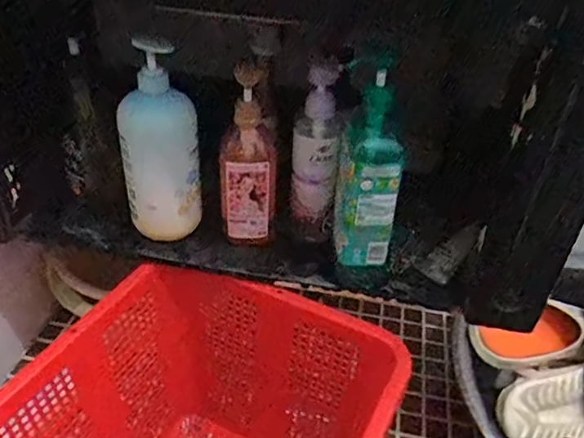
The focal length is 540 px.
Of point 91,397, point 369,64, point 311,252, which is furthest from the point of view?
point 91,397

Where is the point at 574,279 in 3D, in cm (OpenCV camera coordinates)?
(58.1, 12.5, 111.1)

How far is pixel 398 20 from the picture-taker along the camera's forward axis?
473 millimetres

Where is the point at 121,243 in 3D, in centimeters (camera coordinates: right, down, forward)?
(-23.7, 3.3, 74.9)

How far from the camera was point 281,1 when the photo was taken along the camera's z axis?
1.920ft

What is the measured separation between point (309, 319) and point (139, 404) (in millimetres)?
372

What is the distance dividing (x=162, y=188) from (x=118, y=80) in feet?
0.477

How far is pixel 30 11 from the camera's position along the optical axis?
642mm

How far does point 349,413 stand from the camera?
72.6 centimetres

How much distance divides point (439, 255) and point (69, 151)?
505mm

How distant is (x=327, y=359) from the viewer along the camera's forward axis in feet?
2.314

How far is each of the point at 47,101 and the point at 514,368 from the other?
78.6 cm

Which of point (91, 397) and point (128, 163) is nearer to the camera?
point (128, 163)

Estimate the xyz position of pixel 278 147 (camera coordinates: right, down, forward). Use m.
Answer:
(-0.016, -0.090, 0.684)

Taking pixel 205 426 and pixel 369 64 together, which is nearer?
pixel 369 64

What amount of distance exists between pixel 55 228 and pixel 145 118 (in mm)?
220

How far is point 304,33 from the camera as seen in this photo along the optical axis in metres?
0.596

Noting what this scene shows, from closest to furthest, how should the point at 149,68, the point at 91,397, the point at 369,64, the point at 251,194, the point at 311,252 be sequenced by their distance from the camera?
the point at 369,64
the point at 149,68
the point at 251,194
the point at 311,252
the point at 91,397

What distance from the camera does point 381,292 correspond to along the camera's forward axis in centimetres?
68.1

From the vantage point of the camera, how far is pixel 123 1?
0.628m

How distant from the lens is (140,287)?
0.834m

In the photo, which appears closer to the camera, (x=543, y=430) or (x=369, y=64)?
(x=369, y=64)

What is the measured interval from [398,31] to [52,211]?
20.19 inches
